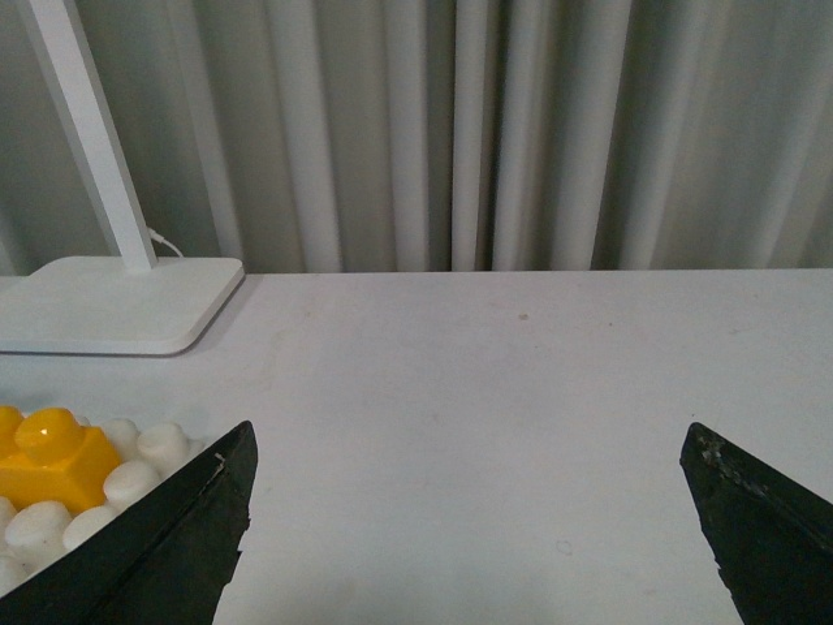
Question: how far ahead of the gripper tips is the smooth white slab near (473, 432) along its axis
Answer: ~18.1 centimetres

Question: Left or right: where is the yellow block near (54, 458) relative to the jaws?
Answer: left

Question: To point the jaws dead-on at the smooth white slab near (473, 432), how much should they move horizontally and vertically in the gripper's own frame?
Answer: right by 2.8 centimetres, down by 16.5 centimetres

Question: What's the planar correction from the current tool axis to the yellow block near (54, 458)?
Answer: left by 18.7 centimetres, down by 11.7 centimetres

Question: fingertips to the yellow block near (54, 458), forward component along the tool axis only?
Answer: ~10.8 centimetres

